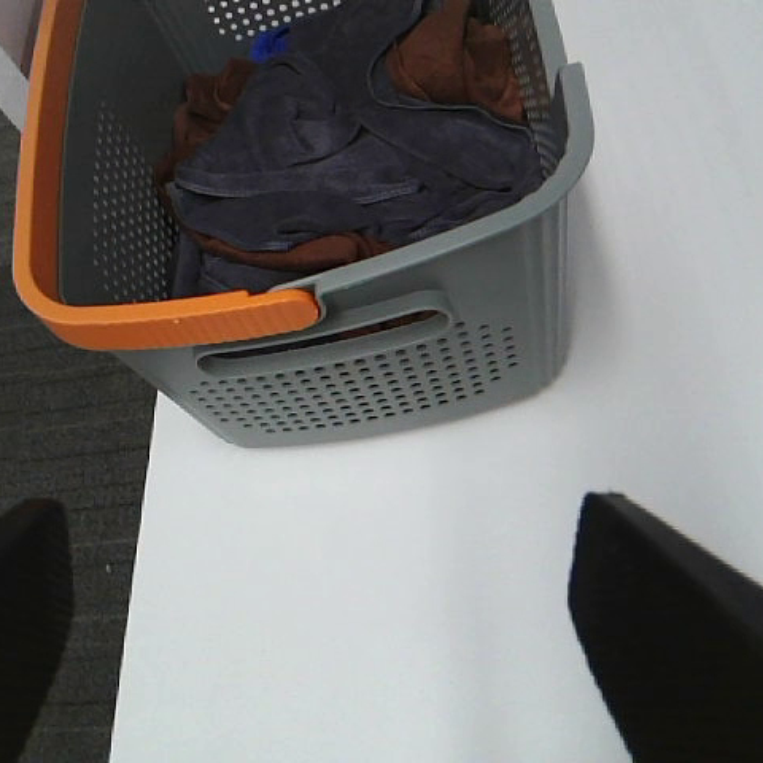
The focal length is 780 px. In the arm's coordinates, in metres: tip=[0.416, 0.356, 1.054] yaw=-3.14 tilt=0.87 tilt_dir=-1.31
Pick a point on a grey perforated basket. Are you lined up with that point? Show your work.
Grey perforated basket: pixel (371, 366)
Going straight down, the gripper lands at: (487, 686)
Error right in the picture ≈ -0.036 m
Error up in the picture ≈ 0.139 m
Picture right, in the arm's axes = (cos(yaw), sin(yaw)) = (cos(-3.14), sin(-3.14)) = (-1.000, -0.002)
Picture up, in the arm's axes = (-sin(yaw), cos(yaw)) = (0.002, -1.000)
Move = error right · picture right + error up · picture up = -0.036 · (-1.000, -0.002) + 0.139 · (0.002, -1.000) = (0.036, -0.139) m
Goal = tip + move = (0.416, 0.356) + (0.036, -0.139) = (0.452, 0.217) m
Distance to move = √(0.036² + (-0.139)²) = 0.144 m
Lined up (within 0.02 m)? 0.144 ≥ 0.02, so no
